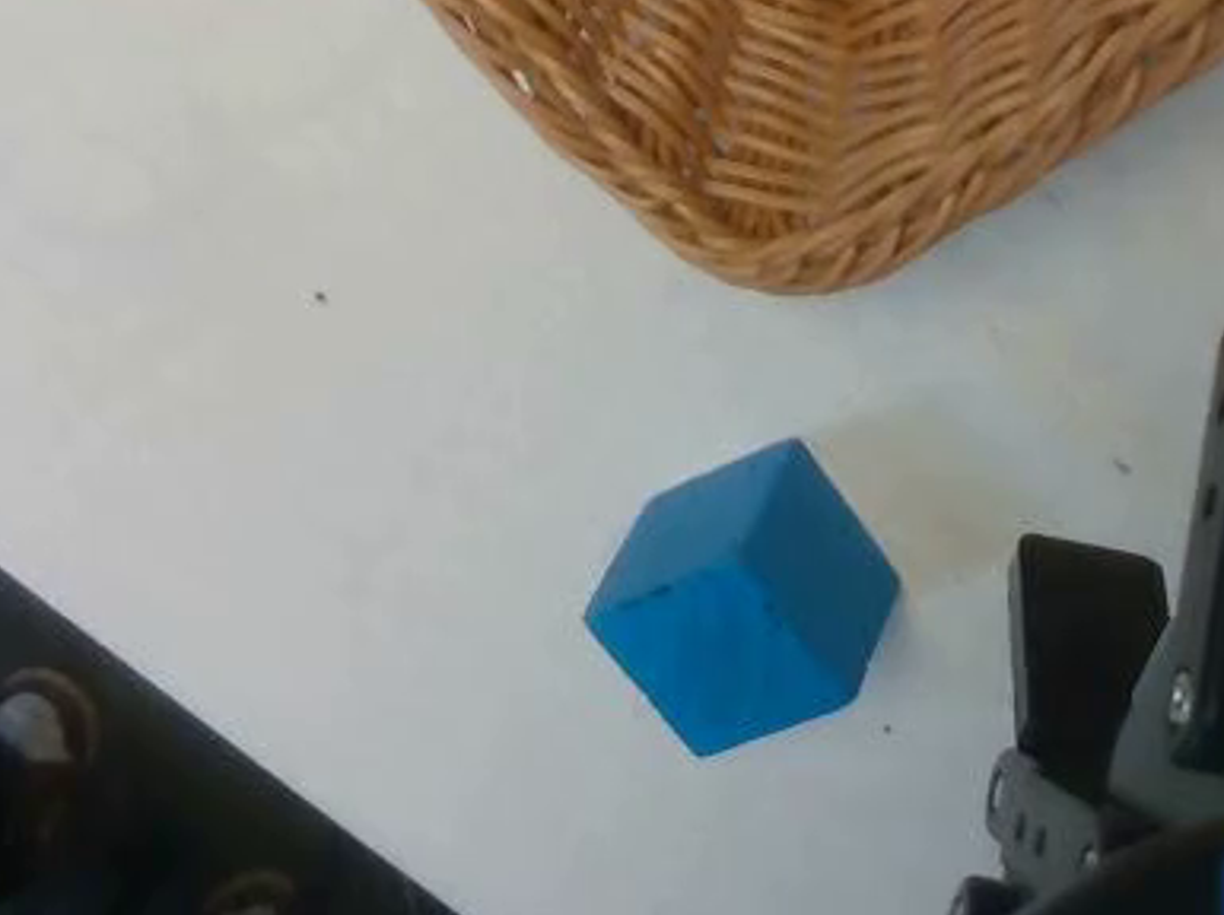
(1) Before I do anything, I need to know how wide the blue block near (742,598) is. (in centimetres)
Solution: Around 6.8 centimetres, I'd say.
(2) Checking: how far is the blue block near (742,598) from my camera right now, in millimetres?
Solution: Maybe 442 millimetres.
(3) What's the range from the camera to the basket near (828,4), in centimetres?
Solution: The basket near (828,4) sits about 39.2 centimetres away.
